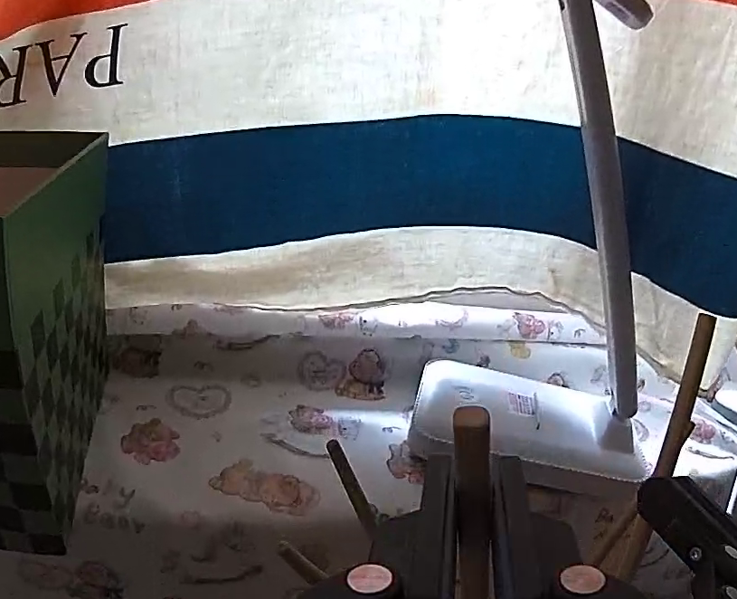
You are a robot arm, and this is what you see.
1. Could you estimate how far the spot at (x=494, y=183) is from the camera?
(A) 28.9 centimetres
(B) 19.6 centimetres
A
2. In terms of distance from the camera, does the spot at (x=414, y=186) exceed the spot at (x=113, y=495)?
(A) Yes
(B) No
A
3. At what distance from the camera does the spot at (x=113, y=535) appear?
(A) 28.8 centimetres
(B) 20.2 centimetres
B
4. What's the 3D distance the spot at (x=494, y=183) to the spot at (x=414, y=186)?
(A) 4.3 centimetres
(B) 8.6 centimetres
A
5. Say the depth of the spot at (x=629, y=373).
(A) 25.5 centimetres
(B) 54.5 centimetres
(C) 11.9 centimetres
A
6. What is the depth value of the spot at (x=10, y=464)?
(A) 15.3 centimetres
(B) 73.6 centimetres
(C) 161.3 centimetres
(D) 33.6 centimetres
A
